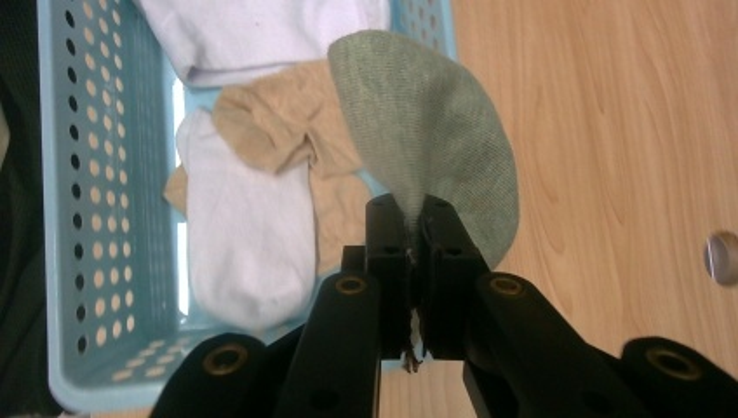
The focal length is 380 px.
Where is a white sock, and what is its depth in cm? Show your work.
Pixel: (249, 204)
Edges: (188, 224), (311, 212)
Size in the image = sqrt((311 - 188)^2 + (224 - 212)^2) = 124 px
Physical size: about 7.8 cm
Depth = focal length * physical size / size in the image = 380 * 7.8 / 124 = 23.9 cm
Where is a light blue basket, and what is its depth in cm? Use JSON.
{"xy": [129, 324], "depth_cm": 22.6}
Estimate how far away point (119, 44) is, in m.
0.242
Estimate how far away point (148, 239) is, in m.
0.251
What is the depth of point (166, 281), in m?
0.253
